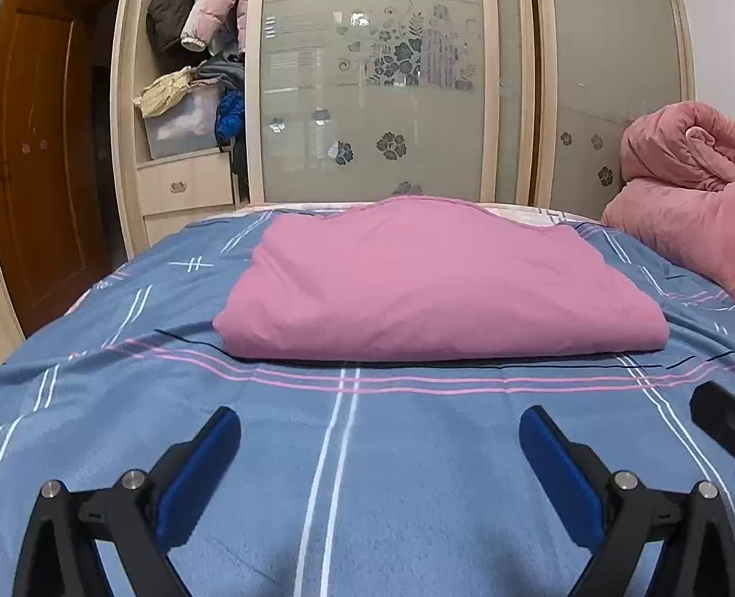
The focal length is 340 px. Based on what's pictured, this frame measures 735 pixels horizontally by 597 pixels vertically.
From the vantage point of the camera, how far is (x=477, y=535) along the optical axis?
15.3 centimetres

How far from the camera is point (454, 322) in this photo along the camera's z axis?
302 mm

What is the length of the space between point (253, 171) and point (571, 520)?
1.158 m

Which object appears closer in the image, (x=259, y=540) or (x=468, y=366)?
(x=259, y=540)

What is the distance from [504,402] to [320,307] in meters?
0.182

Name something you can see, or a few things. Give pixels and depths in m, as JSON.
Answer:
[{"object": "blue plaid bedsheet", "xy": [406, 514], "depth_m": 0.171}]

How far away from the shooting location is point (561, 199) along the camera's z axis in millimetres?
1069

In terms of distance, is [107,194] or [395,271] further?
[107,194]

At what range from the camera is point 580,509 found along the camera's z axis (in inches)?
2.40

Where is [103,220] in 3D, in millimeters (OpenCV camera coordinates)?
(-1901, -581, 1870)

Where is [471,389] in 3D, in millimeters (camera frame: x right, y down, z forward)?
(90, 78, 279)

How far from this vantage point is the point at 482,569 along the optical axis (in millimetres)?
131

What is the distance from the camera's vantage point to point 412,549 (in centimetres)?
14.8

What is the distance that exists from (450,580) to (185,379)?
0.823 ft

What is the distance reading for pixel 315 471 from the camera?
201 mm

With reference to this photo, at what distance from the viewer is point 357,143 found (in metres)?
1.012

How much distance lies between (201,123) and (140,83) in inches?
15.56

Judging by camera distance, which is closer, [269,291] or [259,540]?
[259,540]
